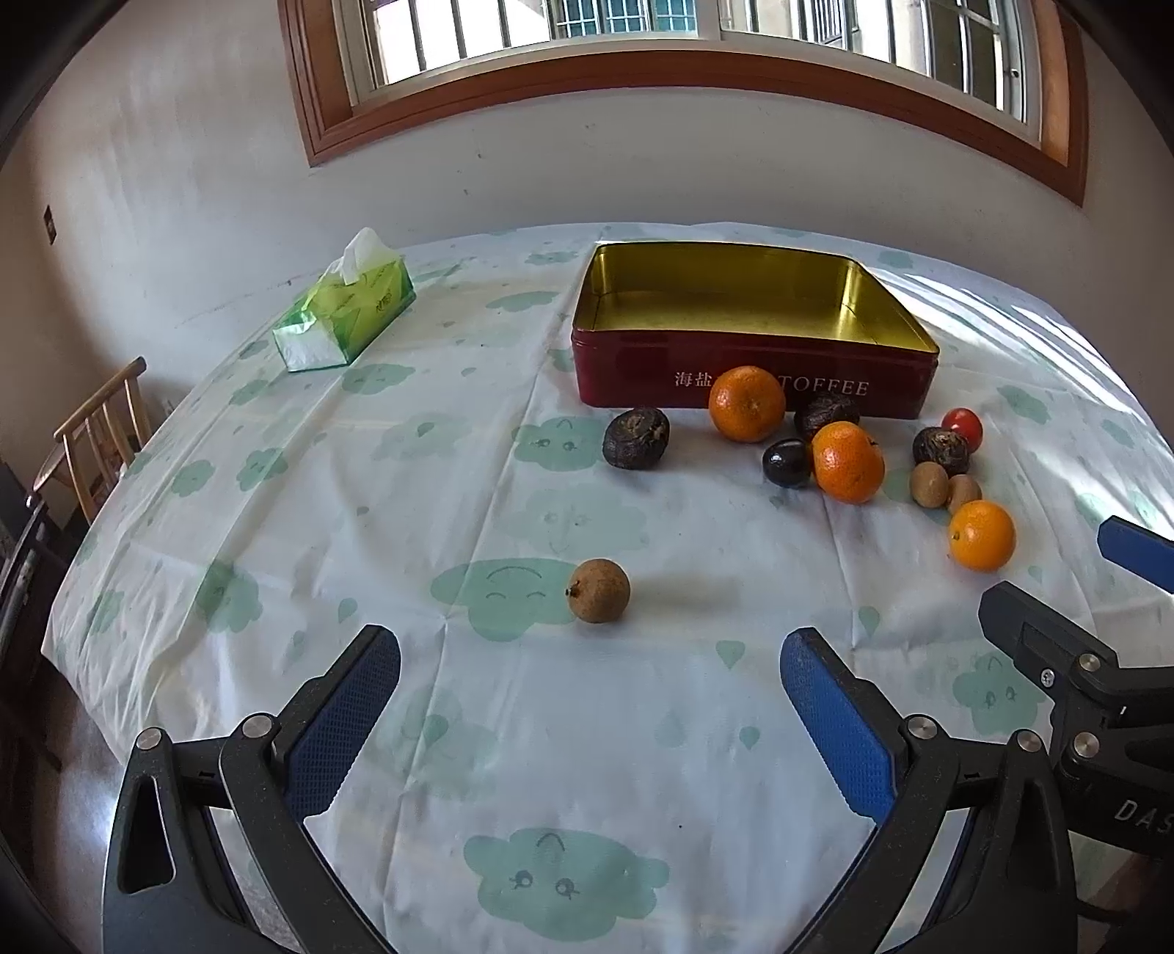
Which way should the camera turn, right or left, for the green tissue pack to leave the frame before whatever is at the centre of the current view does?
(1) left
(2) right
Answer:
2
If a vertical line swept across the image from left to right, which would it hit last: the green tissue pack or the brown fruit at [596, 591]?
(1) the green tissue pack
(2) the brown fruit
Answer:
2
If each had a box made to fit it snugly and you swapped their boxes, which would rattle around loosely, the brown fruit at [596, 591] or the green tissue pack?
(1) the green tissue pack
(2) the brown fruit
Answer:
2
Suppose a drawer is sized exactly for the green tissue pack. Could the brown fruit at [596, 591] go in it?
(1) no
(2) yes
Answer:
2
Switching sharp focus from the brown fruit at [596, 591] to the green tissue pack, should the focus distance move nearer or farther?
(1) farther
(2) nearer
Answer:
1
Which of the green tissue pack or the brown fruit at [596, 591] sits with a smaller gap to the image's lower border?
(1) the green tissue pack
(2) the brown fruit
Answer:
2
